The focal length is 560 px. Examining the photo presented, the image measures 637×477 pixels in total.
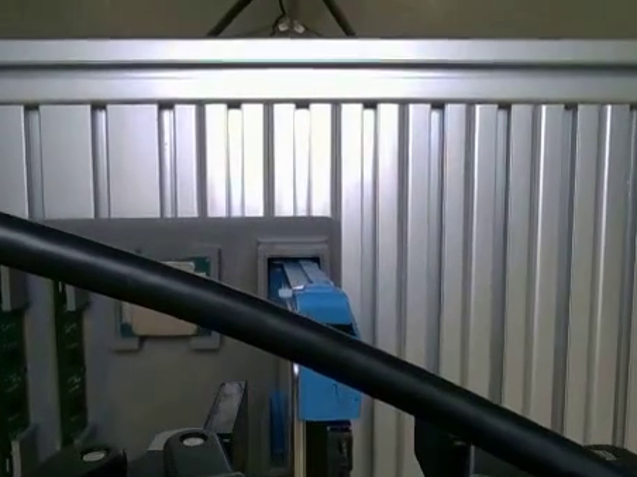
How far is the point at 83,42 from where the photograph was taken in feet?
1.031

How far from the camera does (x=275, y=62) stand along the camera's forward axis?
325 millimetres

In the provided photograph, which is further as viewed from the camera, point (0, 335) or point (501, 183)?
point (501, 183)

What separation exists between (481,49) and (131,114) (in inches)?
8.22

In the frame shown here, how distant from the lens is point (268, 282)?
0.297 metres

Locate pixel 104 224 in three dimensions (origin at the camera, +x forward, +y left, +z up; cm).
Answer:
(31.6, 12.4, 0.8)

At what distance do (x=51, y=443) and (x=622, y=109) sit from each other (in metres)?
0.397

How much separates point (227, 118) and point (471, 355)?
20.6 cm

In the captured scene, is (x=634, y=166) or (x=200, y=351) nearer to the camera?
(x=200, y=351)

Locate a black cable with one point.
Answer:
(52, 255)

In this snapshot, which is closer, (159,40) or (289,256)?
(289,256)

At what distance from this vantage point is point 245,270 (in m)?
0.320

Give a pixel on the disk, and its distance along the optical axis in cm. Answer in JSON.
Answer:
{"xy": [316, 300], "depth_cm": 17.2}

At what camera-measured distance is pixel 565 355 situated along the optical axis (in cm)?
35.0

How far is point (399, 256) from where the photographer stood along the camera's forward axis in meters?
0.338

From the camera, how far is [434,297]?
0.341 meters

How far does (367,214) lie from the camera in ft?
1.097

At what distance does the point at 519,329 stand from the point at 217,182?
204 millimetres

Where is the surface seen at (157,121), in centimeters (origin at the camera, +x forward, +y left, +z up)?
(32.2, 9.5, 6.8)
